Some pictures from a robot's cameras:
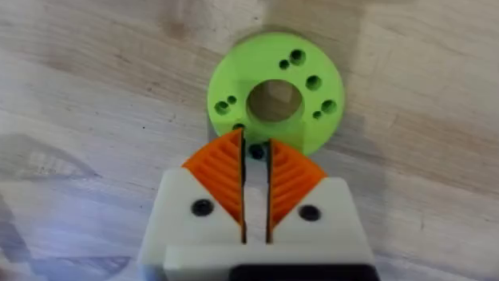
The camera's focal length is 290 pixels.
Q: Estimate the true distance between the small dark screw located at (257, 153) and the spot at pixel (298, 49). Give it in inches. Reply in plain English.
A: I'd say 3.1 in.
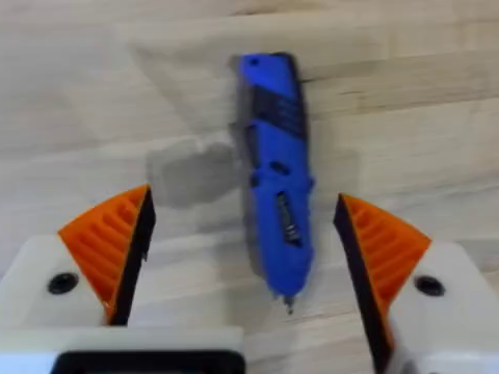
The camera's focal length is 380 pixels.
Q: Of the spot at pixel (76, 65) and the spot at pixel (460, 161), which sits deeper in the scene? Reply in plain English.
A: That would be the spot at pixel (460, 161).
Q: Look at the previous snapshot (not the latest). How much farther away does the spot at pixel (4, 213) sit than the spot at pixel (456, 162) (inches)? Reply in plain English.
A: Roughly 1.5 in.
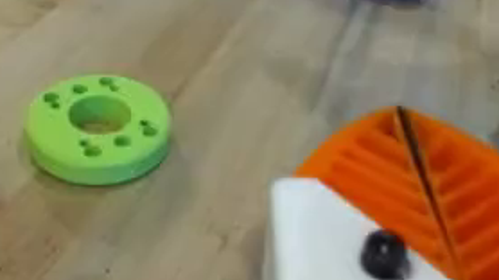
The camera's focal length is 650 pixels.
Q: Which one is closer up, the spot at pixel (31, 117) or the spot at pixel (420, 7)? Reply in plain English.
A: That's the spot at pixel (31, 117).
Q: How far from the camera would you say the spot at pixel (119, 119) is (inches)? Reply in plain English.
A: Around 16.4 in.
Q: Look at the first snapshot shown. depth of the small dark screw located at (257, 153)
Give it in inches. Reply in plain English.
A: It's about 8.5 in away.
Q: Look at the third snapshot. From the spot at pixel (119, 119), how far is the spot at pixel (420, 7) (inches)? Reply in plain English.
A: Around 13.1 in, point to point.
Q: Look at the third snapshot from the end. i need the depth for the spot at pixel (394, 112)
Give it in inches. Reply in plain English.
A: I'd say 8.3 in.
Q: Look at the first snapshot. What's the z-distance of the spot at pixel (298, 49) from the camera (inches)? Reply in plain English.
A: About 6.9 in from the camera.
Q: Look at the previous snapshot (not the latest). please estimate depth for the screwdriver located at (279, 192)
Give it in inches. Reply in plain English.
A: 12.2 in, roughly.
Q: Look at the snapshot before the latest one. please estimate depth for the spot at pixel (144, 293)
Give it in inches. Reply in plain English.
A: The camera is 13.6 in from the spot at pixel (144, 293).
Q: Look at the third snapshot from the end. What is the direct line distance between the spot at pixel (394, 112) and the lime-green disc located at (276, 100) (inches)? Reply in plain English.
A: Best guess: 3.4 in.
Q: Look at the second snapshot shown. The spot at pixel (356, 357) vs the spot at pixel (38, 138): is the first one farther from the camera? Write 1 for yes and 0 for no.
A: 1
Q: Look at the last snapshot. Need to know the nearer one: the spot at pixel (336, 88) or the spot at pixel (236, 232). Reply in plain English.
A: The spot at pixel (236, 232) is nearer.
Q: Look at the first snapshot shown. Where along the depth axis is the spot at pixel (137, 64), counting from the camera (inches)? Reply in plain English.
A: The spot at pixel (137, 64) sits about 7.9 in away.
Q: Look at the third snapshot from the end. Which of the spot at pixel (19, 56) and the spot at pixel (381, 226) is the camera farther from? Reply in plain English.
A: That's the spot at pixel (381, 226).
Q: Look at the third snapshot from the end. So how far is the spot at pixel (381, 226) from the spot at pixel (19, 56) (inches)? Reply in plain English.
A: About 12.3 in, straight-line.
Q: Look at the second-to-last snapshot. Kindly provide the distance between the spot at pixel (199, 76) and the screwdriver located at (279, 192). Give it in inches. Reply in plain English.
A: roughly 4.6 in
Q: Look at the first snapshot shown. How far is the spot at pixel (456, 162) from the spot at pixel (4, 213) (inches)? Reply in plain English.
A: Somewhere around 15.2 in.
